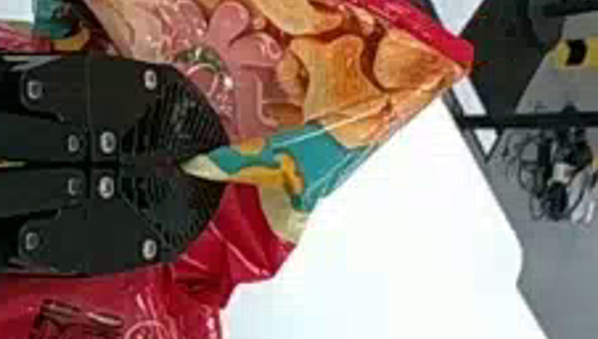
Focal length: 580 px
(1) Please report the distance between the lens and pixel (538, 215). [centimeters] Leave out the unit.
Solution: 233
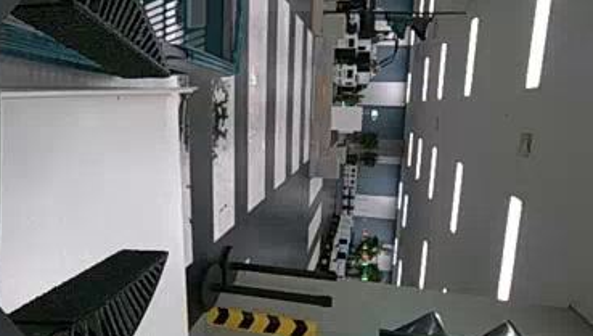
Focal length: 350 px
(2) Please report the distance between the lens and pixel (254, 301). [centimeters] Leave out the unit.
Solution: 262
